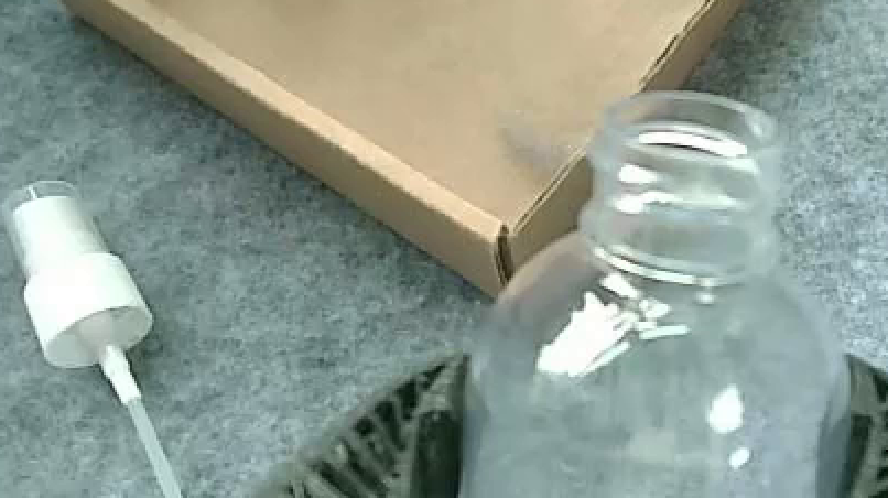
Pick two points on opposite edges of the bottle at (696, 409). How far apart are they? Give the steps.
Real span ≈ 4.3 cm
Edge pixels: (468, 409), (845, 409)
Span in the image = 845 - 468 = 377 px
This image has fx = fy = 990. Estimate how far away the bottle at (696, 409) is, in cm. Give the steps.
Distance from the camera = focal length · real span / span in the image = 990 · 4.3 / 377 = 11.3 cm
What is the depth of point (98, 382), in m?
0.23
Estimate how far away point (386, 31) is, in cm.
26.6
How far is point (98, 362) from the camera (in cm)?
23.1
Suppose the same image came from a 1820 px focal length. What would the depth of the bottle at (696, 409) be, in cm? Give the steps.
Distance from the camera = focal length · real span / span in the image = 1820 · 4.3 / 377 = 20.8 cm
